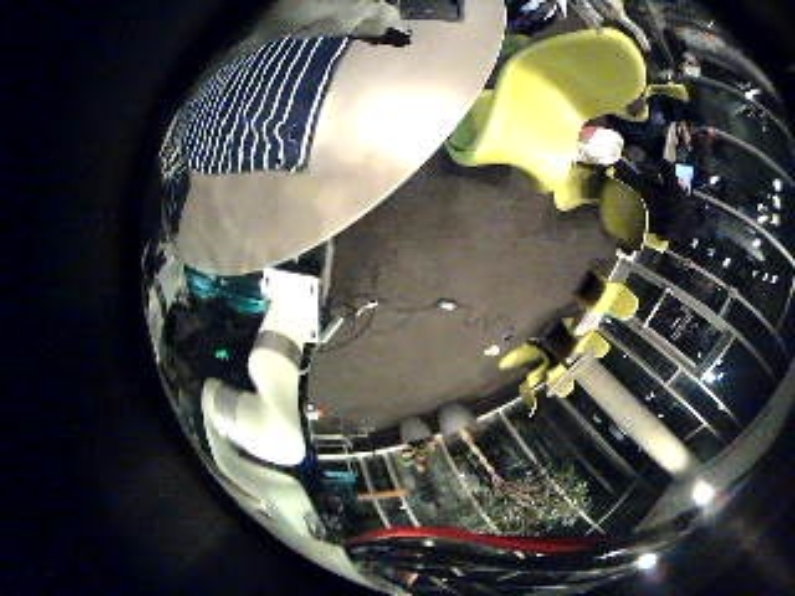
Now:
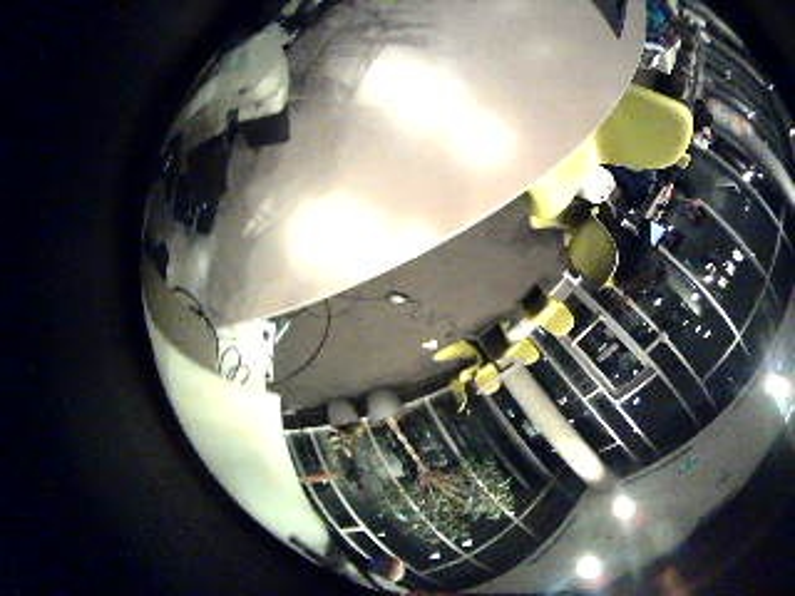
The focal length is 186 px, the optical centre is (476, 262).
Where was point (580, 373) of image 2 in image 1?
[657, 357]
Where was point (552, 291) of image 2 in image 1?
[610, 276]
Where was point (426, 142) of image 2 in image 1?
[365, 141]
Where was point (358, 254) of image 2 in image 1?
[350, 201]
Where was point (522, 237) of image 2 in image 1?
[556, 222]
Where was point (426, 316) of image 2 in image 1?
[481, 321]
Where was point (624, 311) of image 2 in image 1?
[691, 278]
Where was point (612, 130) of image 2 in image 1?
[574, 85]
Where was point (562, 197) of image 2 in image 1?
[559, 163]
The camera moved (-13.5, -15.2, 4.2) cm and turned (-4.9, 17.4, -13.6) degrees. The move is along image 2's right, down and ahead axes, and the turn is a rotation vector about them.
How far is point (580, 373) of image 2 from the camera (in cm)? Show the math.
In image 1: (657, 357)
Lens distortion: too large to triangulate
Estimated depth ≈ 428.5 cm
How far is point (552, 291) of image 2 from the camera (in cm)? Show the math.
In image 1: (610, 276)
Lens distortion: too large to triangulate
Estimated depth ≈ 343.5 cm
